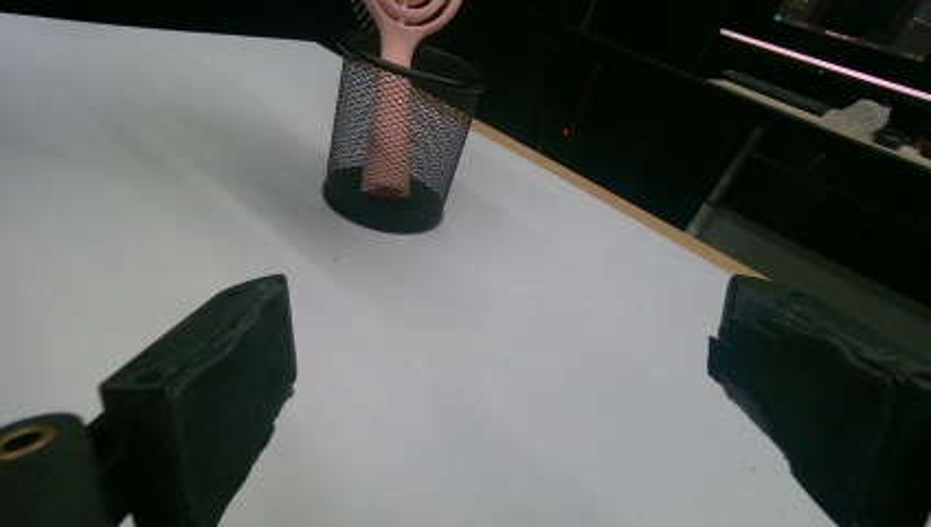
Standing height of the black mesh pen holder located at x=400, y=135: 98 millimetres
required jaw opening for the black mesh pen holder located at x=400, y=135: 77 millimetres
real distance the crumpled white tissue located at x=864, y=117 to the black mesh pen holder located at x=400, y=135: 1186 millimetres
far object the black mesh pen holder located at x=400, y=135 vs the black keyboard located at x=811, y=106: the black keyboard
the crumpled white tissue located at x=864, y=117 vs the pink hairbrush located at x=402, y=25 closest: the pink hairbrush
